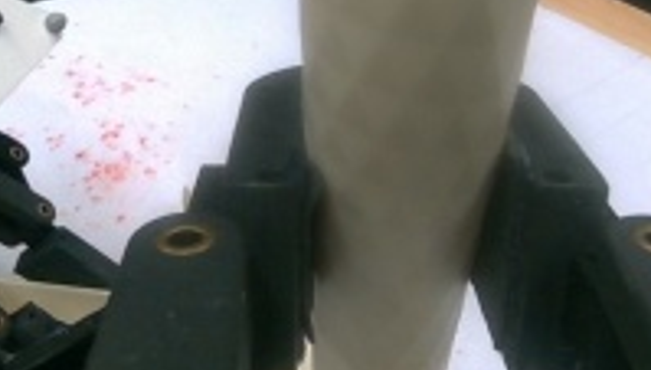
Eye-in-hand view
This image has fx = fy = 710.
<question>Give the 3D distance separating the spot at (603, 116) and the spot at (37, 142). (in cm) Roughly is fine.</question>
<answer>around 30 cm</answer>
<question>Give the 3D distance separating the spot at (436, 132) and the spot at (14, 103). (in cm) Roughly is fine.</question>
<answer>around 35 cm</answer>
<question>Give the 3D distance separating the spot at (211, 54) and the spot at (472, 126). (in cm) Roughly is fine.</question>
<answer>around 37 cm</answer>
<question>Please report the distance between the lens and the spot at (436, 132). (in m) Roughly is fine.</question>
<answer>around 0.07 m</answer>
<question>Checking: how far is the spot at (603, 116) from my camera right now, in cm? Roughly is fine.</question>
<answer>around 40 cm</answer>
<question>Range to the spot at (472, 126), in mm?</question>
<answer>around 76 mm</answer>
